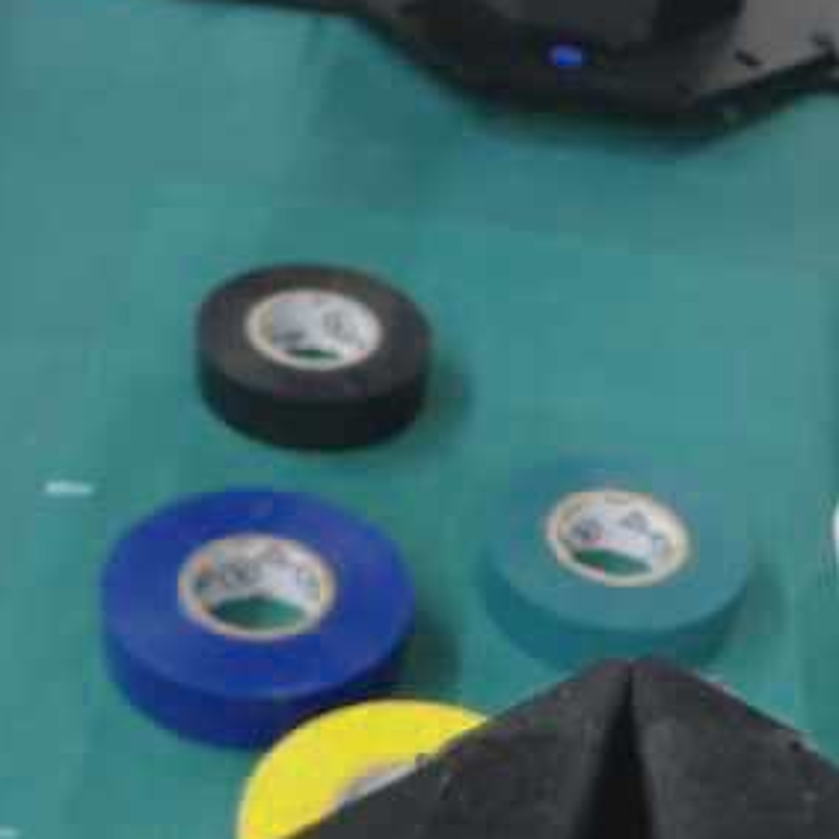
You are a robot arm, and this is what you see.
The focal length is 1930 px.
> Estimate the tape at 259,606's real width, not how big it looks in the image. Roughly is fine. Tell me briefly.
Best guess: 0.07 m.
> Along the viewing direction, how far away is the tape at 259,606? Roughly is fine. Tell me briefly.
It's about 0.49 m away.
